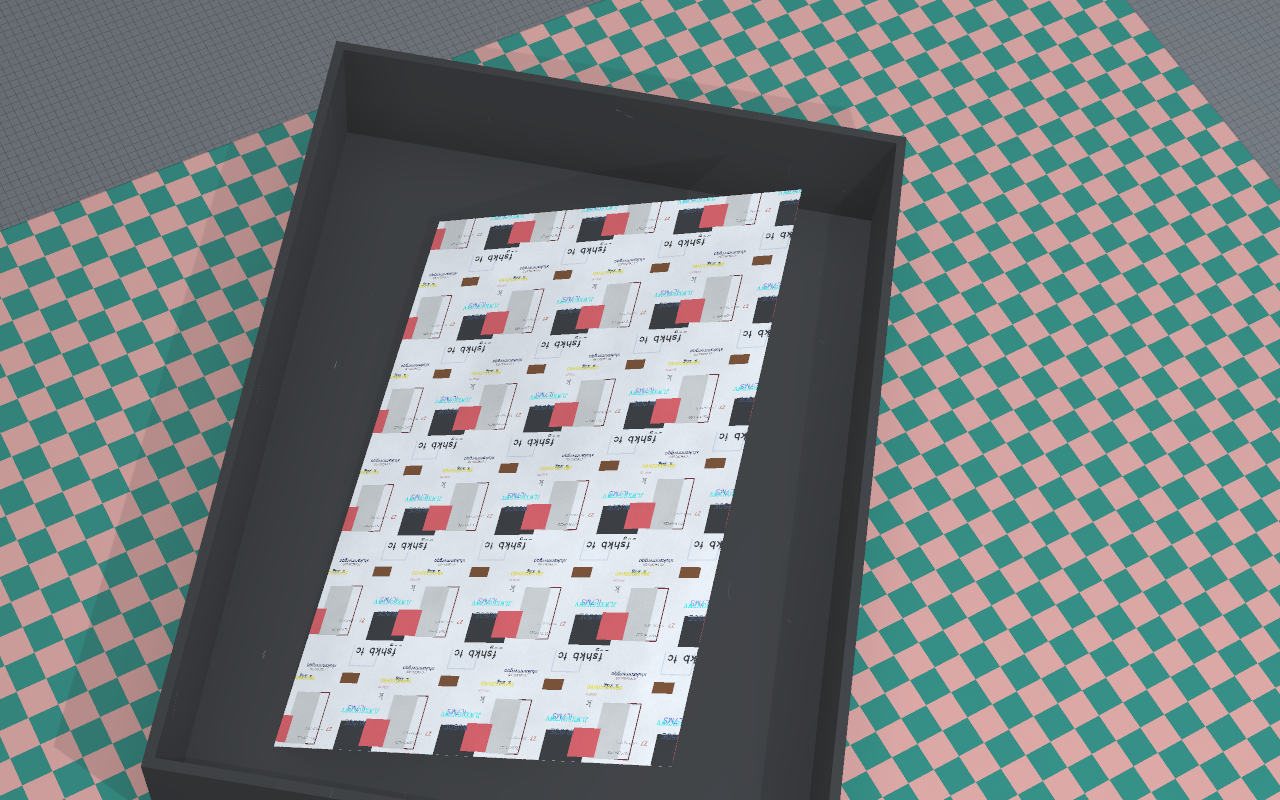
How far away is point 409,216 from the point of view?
1171 millimetres

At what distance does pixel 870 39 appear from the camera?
1.263 m

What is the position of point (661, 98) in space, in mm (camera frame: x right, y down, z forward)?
(11, -156, 1135)

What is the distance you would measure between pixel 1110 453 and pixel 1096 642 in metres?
0.109

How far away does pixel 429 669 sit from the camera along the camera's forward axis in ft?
3.292

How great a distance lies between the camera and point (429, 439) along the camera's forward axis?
107.8cm

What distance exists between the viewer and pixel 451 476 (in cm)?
105.9

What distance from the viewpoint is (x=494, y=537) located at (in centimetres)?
102.7

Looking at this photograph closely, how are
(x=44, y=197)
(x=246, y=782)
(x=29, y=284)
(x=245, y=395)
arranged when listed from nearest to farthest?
(x=246, y=782), (x=245, y=395), (x=29, y=284), (x=44, y=197)

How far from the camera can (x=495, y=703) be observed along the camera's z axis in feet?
3.205

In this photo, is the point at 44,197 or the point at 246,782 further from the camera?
the point at 44,197

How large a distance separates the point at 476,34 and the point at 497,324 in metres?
1.073

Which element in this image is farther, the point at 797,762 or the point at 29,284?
the point at 29,284

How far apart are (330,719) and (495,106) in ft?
1.119

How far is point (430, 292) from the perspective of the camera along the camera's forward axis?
1132 millimetres

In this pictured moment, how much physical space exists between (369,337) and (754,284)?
8.55 inches

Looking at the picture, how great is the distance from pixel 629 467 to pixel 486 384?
0.345ft

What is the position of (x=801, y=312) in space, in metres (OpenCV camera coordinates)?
(0.086, -0.047, 1.164)

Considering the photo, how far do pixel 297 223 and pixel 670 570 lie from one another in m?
0.266

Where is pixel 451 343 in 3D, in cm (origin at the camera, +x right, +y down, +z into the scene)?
(-9.5, -2.9, 110.6)

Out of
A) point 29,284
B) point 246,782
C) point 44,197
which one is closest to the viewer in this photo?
point 246,782

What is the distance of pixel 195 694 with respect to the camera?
1.013 meters

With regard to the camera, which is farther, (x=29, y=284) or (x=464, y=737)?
(x=29, y=284)
